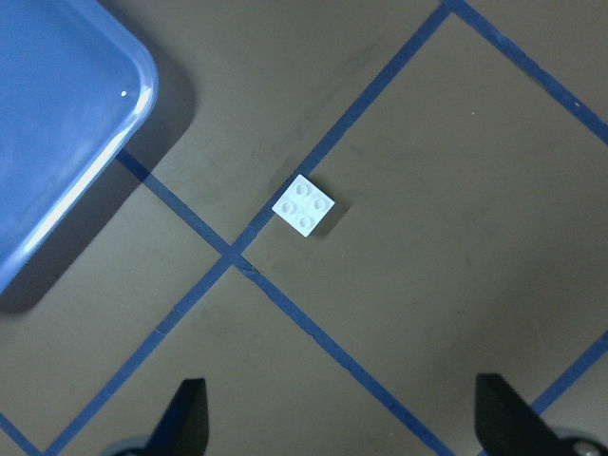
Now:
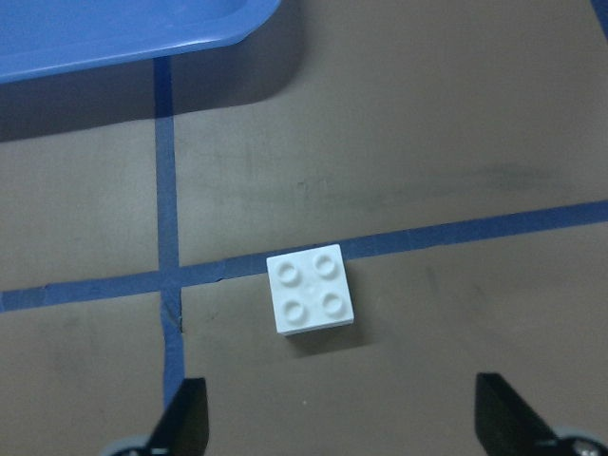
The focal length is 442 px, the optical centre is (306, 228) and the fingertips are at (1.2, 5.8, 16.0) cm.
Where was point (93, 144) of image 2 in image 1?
[124, 223]
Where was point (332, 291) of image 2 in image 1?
[314, 198]
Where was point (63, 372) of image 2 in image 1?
[222, 335]
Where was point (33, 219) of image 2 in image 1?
[134, 285]
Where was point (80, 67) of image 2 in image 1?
[75, 202]
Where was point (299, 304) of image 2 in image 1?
[305, 217]
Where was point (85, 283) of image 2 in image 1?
[192, 290]
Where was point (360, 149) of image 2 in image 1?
[267, 109]
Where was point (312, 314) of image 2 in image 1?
[314, 216]
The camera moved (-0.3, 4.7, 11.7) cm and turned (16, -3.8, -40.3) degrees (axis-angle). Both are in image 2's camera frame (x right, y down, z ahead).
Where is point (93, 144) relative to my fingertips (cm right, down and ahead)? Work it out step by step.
In image 1: (124, 223)
Lens distortion: small
Corrected for the turn = (124, 223) rotated by (-16, 3.8, 40.3) degrees = (160, 232)
Disparity in y = 232 - 144 = 88 px
Pixels from centre = 232 - 228 = 4 px
Depth = (focal length * move down - pixels from centre * move ahead) / disparity = (442 * 4.7 - 4 * 11.7) / 88 = (2077.4 - 46.8) / 88 = 2030.6 / 88 = 23.1 cm
Right of the camera = (x - centre x) * depth / focal length = (93 - 306) * 23.1 / 442 = -11.1 cm
Down from the camera = (y - centre y) * depth / focal length = (144 - 228) * 23.1 / 442 = -4.4 cm
Offset = (right, down, depth) - fingertips = (-11.1, -4.4, 23.1) - (1.2, 5.8, 16.0) = (-12.3, -10.2, 7.1) cm
Between the fingers? no
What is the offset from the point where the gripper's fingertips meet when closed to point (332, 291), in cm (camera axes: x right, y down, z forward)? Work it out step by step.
In image 1: (314, 198)
Lens distortion: small
Corrected for the turn = (314, 198) rotated by (-16, 3.8, 40.3) degrees = (317, 336)
Disparity in y = 336 - 291 = 45 px
Pixels from centre = 336 - 228 = 108 px
Depth = (focal length * move down - pixels from centre * move ahead) / disparity = (442 * 4.7 - 108 * 11.7) / 45 = (2077.4 - 1263.6) / 45 = 813.8 / 45 = 18.1 cm
Right of the camera = (x - centre x) * depth / focal length = (332 - 306) * 18.1 / 442 = 1.1 cm
Down from the camera = (y - centre y) * depth / focal length = (291 - 228) * 18.1 / 442 = 2.6 cm
Offset = (right, down, depth) - fingertips = (1.1, 2.6, 18.1) - (1.2, 5.8, 16.0) = (-0.1, -3.2, 2.1) cm
Between the fingers? no
